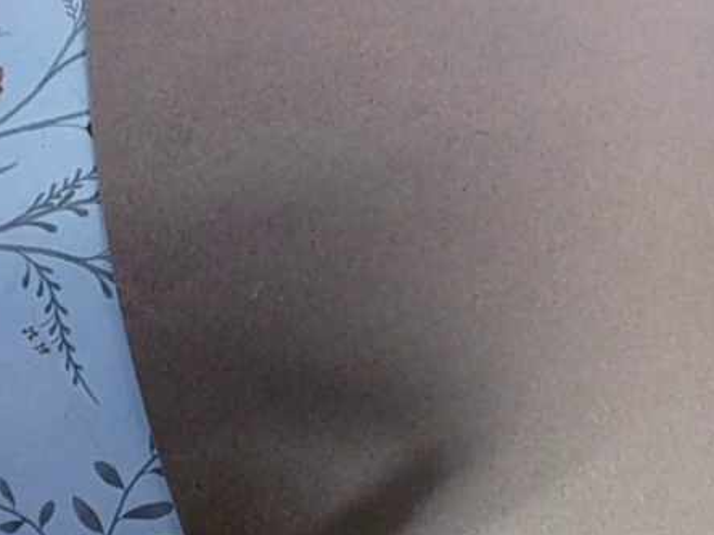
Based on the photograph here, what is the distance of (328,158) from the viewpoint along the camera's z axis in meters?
0.12

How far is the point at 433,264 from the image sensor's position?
4.90 inches

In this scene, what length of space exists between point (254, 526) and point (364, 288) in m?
0.06

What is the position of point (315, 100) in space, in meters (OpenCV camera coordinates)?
(-0.009, -0.037, 0.119)

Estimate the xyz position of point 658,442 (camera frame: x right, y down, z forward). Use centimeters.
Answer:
(9.3, 5.4, 14.6)

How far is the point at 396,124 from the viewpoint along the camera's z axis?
0.13 m

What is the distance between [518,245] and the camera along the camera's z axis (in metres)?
0.13

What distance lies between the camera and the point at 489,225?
13.1cm

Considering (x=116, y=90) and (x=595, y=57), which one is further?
(x=595, y=57)

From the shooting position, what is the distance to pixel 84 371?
0.10 metres

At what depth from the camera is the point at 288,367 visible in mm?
109

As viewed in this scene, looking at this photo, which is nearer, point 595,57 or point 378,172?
point 378,172

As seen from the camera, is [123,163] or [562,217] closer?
[123,163]

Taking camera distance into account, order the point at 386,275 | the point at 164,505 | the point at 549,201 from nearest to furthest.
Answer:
the point at 164,505 < the point at 386,275 < the point at 549,201

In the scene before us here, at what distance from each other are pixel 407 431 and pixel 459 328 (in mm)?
27

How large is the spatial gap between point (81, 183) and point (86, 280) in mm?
19

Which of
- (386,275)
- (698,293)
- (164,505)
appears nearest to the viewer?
(164,505)

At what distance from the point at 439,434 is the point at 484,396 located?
0.01 metres

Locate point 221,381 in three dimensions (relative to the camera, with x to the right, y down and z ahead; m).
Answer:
(-0.027, 0.022, 0.104)

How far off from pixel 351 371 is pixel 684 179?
137 mm

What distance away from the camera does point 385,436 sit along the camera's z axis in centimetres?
11.5

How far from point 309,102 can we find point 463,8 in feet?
0.18

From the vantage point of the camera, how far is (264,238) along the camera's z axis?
0.11 meters
